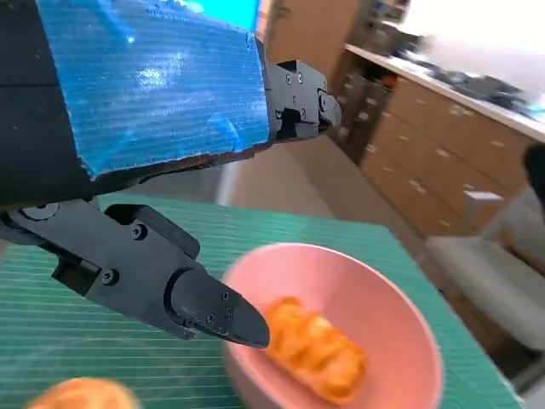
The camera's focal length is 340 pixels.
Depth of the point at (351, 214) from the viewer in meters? 2.046 meters
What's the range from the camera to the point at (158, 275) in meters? 0.086 meters
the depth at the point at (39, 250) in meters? 0.382 meters
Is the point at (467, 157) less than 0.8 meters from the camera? no
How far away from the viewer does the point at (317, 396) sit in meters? 0.298 meters
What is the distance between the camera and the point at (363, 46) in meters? 2.979 meters
